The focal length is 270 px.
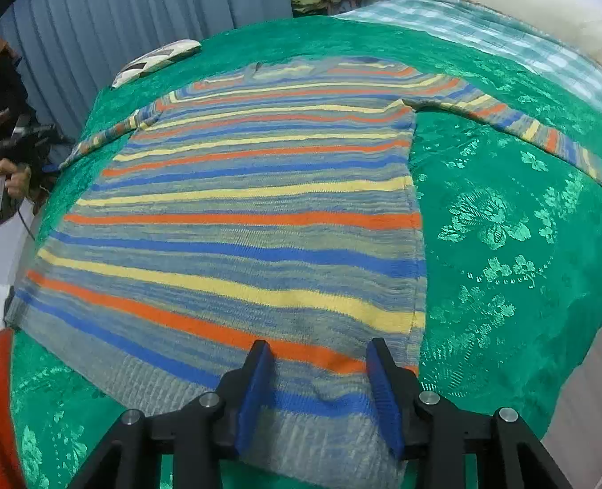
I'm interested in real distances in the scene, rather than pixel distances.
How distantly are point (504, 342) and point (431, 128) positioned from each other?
0.199 m

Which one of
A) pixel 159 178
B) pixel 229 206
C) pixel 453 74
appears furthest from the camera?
pixel 453 74

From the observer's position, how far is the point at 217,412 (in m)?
0.065

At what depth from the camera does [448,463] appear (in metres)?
0.041

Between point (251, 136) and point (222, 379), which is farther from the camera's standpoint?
point (251, 136)

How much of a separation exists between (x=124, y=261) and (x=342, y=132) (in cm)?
20.8

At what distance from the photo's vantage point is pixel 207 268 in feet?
0.502

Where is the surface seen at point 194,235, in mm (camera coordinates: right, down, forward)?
(-72, -7, 174)

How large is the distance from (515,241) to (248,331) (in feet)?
0.514

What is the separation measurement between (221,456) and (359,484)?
2.14 inches

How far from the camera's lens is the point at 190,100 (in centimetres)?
37.2

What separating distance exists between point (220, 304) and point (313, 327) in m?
0.053

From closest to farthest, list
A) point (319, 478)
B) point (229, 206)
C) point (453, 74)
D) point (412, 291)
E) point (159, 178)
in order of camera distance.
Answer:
point (319, 478)
point (412, 291)
point (229, 206)
point (159, 178)
point (453, 74)

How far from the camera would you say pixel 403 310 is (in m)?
0.115

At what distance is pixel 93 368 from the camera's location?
122 mm

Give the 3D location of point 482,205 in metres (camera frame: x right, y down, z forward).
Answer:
(0.114, -0.029, 0.144)

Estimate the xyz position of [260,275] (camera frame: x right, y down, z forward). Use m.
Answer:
(-0.022, 0.016, 0.142)

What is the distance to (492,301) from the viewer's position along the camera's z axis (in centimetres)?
10.6

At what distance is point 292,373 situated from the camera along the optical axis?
10.8cm

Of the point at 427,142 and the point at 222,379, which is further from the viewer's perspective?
the point at 427,142

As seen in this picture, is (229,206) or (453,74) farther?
(453,74)

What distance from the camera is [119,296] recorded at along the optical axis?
0.154m

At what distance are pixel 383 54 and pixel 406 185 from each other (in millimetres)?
482
